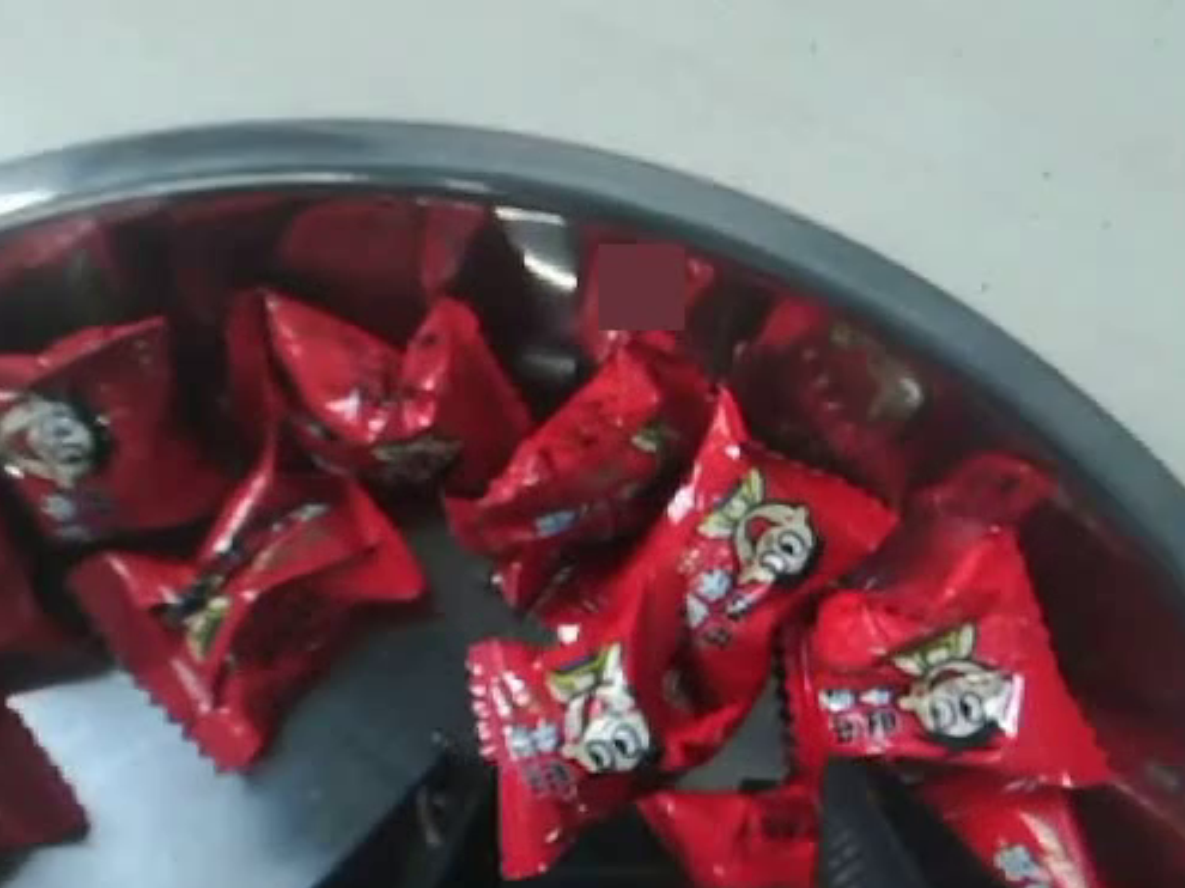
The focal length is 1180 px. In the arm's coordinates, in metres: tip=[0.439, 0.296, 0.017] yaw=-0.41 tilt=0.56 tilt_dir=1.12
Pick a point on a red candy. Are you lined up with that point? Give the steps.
Red candy: at (87, 432)
Spot straight below the gripper: (661, 827)
Gap right in the image ≈ -0.066 m
Gap up in the image ≈ 0.043 m
Image right, in the arm's axes = (cos(yaw), sin(yaw)) = (cos(-0.41), sin(-0.41)) = (0.917, -0.399)
Image up, in the arm's axes = (-sin(yaw), cos(yaw)) = (0.399, 0.917)
Move = gap right × image right + gap up × image up = -0.066 × (0.917, -0.399) + 0.043 × (0.399, 0.917) = (-0.043, 0.066) m
Target = tip + move = (0.439, 0.296) + (-0.043, 0.066) = (0.396, 0.362) m
Distance to move = √((-0.043)² + 0.066²) = 0.079 m
Lined up (within 0.02 m)? 0.079 ≥ 0.02, so no
